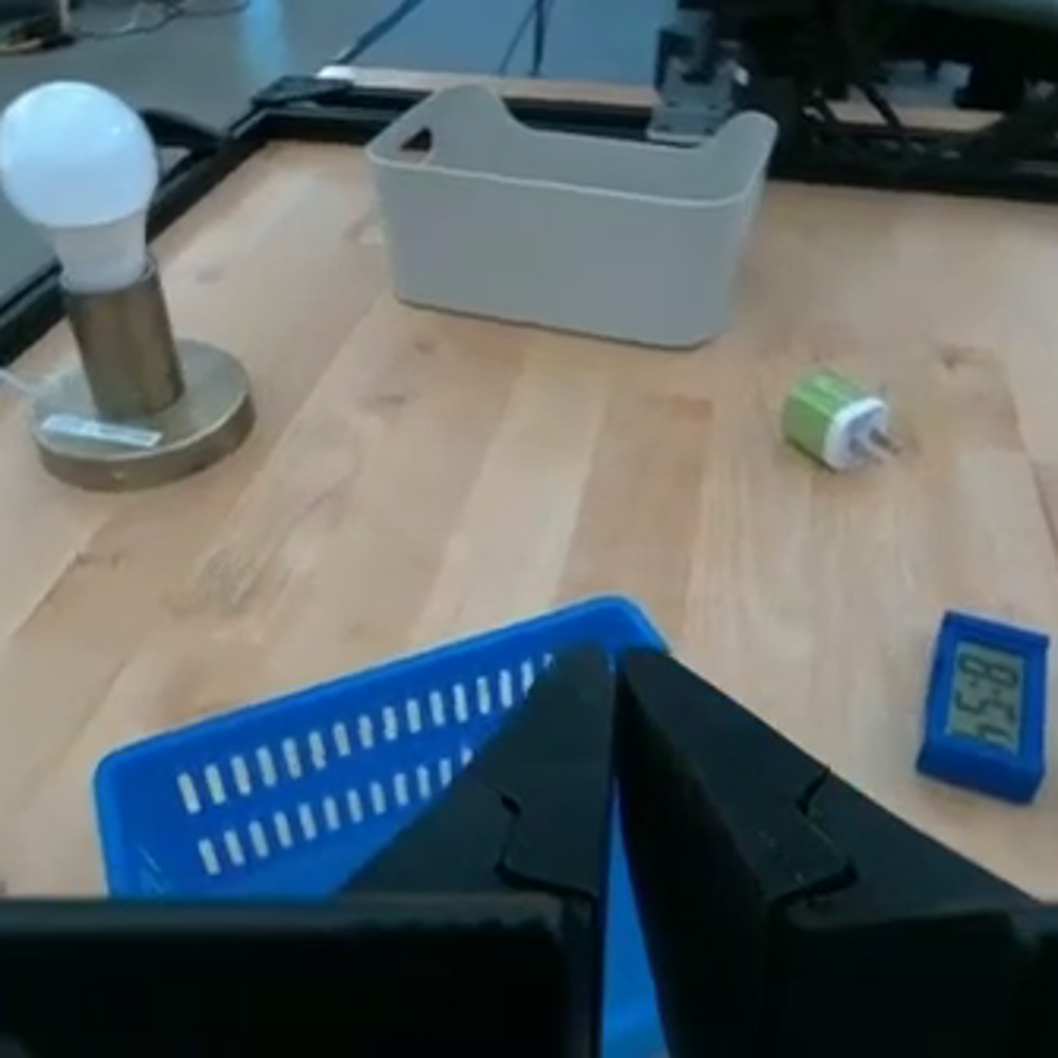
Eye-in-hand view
Input: A crop window starts centred on the image; to move it farther from the blue basket @ 254,803, should it slide right or left?
Output: right
Input: If you read the photo like a line of Hebrew text, does the blue basket @ 254,803 come before or after the middle?
Output: after
